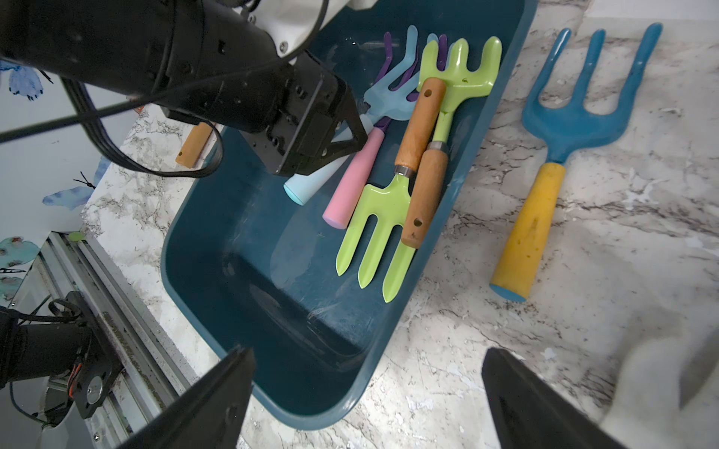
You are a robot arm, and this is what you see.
Operator: Can you tell me which way the gripper should slide sideways to avoid the yellow handle at 515,273?
(A) left (B) right
Robot: (A) left
Operator: Tell me if the wooden handle at 425,113 is on the right or left side of the gripper as shown in the photo.
(A) left (B) right
Robot: (B) right
Operator: what vertical direction in the picture gets the gripper away from the wooden handle at 425,113, down or up?
(A) down (B) up
Robot: (A) down
Operator: Hey, in this wrist-cam shot, is the yellow handle at 515,273 down or up from the wooden handle at 425,113?
(A) down (B) up
Robot: (A) down
